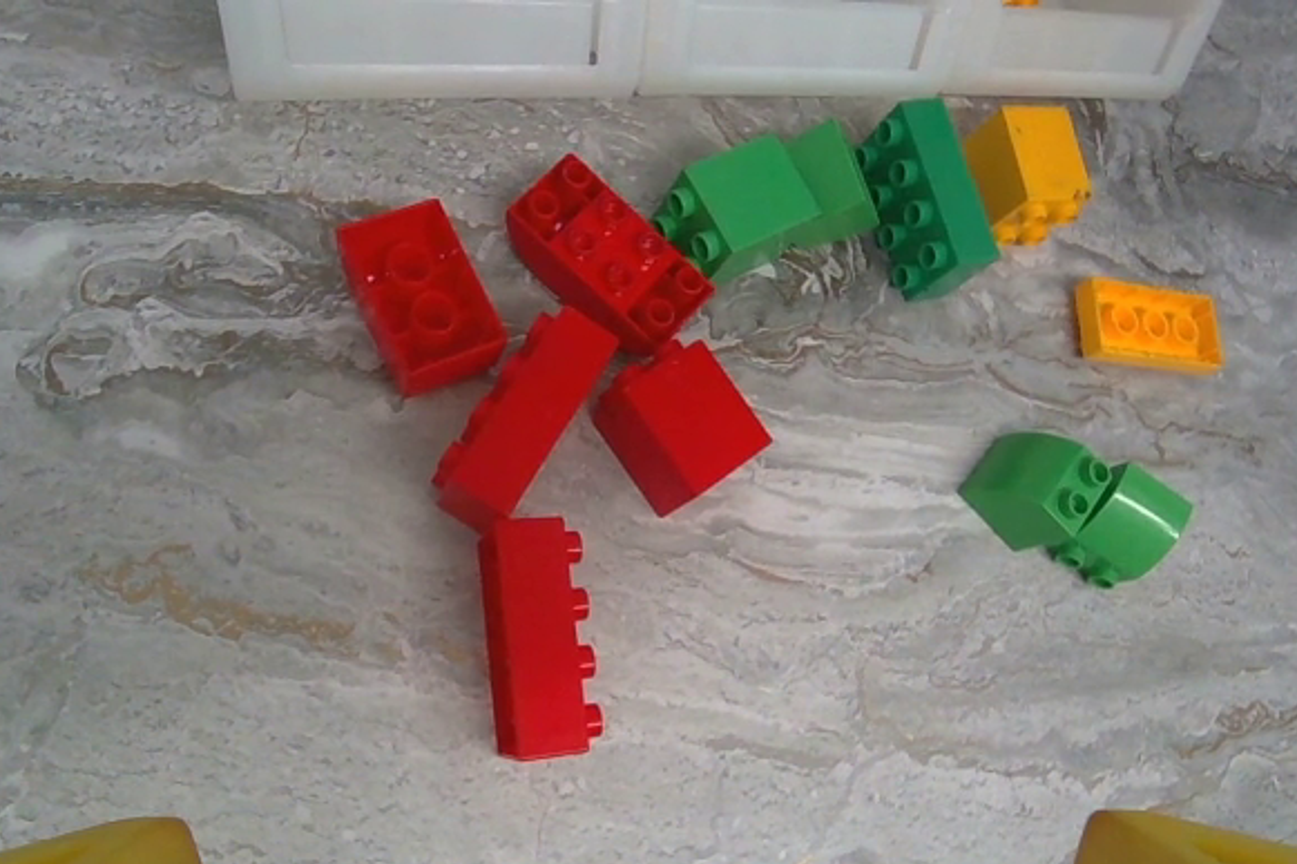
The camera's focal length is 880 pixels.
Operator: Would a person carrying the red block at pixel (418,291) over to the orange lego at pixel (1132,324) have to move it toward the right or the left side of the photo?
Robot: Right.
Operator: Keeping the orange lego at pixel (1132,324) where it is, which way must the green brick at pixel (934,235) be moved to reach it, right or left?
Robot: Right.
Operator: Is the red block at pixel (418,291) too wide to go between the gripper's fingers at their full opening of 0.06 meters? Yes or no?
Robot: No.
